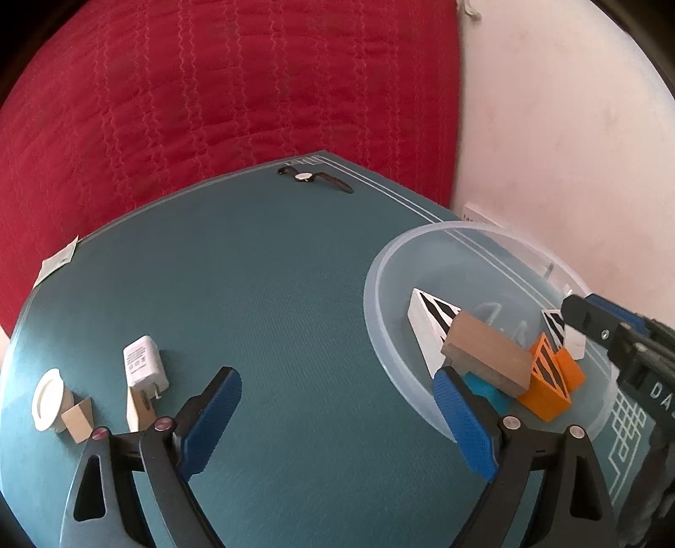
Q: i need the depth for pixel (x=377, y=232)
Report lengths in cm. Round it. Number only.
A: 29
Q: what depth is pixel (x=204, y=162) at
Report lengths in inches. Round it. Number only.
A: 18
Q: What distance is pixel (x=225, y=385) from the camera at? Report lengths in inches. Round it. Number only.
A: 4
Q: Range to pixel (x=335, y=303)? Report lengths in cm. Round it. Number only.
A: 21
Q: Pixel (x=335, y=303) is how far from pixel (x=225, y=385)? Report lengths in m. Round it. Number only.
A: 0.13
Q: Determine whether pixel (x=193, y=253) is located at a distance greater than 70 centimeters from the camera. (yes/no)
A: No.
